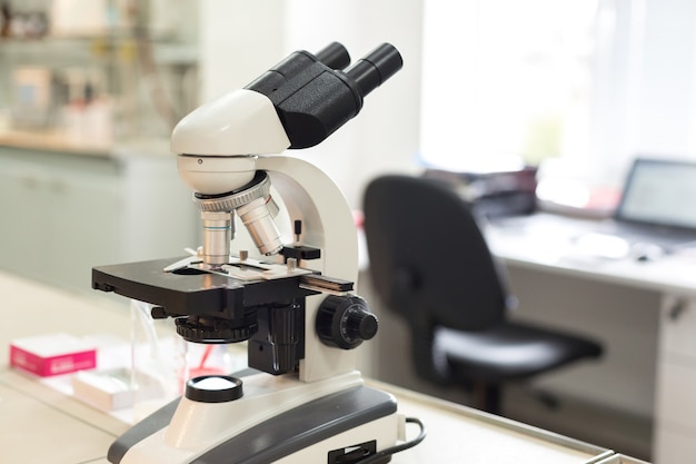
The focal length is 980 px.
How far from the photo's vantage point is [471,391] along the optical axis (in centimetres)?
269

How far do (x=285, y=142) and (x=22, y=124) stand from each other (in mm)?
3880

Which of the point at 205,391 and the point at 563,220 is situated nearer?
the point at 205,391

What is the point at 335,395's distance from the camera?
3.84 ft

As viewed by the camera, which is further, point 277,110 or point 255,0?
point 255,0

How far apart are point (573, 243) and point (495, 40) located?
1063 mm

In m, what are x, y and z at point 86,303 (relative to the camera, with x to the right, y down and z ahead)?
(-0.50, 0.14, 1.89)

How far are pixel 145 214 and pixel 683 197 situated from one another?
1973 millimetres

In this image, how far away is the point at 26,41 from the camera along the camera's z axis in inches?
190

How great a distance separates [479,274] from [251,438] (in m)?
1.48

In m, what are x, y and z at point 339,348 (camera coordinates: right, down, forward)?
(-0.01, 0.14, 1.17)

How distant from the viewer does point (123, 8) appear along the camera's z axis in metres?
4.18

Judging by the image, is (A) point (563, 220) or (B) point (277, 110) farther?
(A) point (563, 220)

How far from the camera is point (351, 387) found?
120cm

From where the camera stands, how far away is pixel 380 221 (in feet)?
8.65

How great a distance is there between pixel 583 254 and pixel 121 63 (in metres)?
2.68

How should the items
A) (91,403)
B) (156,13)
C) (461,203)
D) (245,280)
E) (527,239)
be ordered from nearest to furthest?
(245,280), (91,403), (461,203), (527,239), (156,13)

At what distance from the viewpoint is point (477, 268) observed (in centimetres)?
246

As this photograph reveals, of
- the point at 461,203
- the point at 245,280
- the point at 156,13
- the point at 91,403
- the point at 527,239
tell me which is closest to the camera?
the point at 245,280

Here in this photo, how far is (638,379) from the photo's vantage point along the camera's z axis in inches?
123

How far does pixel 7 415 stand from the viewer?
50.8 inches

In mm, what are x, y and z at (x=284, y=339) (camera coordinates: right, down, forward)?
(-74, 124, 1131)

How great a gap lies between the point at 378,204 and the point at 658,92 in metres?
1.10
